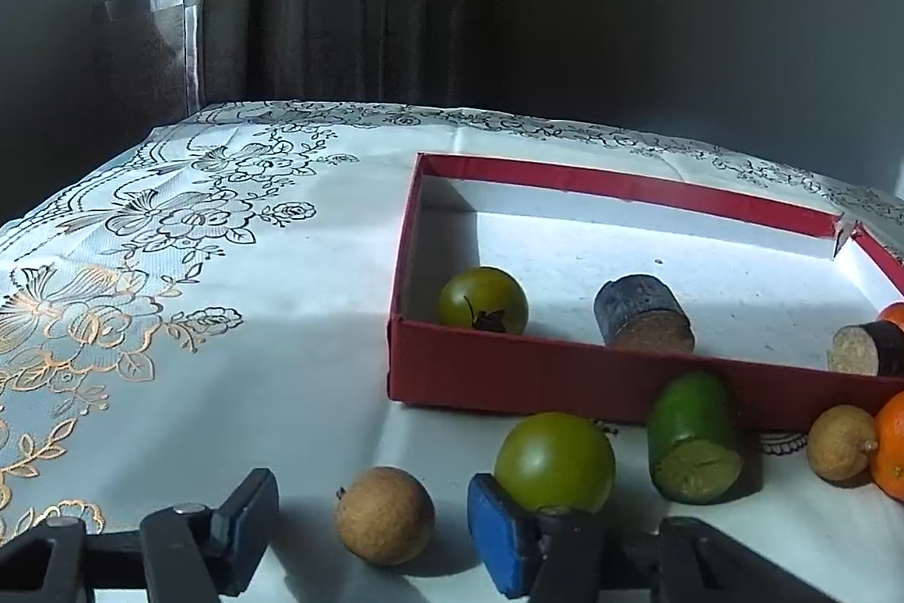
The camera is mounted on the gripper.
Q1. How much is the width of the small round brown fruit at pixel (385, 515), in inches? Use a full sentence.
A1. The small round brown fruit at pixel (385, 515) has a width of 1.0 in.

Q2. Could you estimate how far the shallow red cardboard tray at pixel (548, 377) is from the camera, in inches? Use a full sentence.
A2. The shallow red cardboard tray at pixel (548, 377) is at a depth of 7.1 in.

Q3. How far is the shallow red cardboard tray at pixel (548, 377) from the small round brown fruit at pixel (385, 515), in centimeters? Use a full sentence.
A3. distance from the shallow red cardboard tray at pixel (548, 377) to the small round brown fruit at pixel (385, 515) is roughly 7.5 cm

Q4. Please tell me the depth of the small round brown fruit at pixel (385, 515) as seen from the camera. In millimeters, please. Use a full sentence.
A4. Looking through the camera, the small round brown fruit at pixel (385, 515) is about 139 mm away.

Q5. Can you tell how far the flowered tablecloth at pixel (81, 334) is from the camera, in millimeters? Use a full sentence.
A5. The flowered tablecloth at pixel (81, 334) appears at a camera distance of 229 mm.

